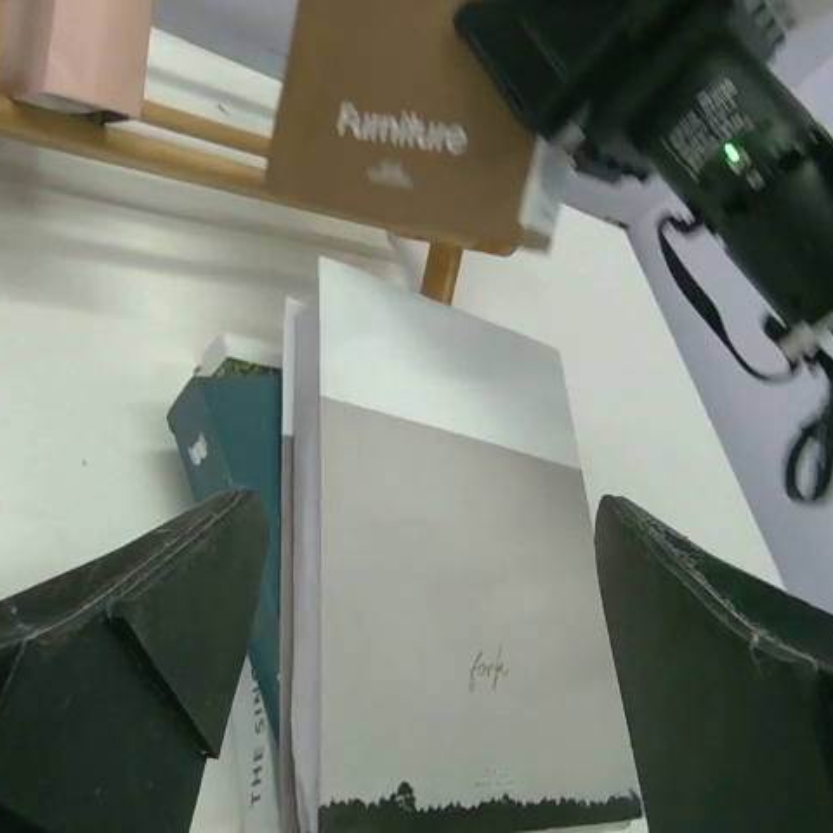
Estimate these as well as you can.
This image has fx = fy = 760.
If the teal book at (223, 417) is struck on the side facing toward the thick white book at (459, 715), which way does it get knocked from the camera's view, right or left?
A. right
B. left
B. left
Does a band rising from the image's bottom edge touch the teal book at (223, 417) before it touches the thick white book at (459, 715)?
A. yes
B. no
B. no
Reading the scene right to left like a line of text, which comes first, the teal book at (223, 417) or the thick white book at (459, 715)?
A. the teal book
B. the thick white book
B. the thick white book
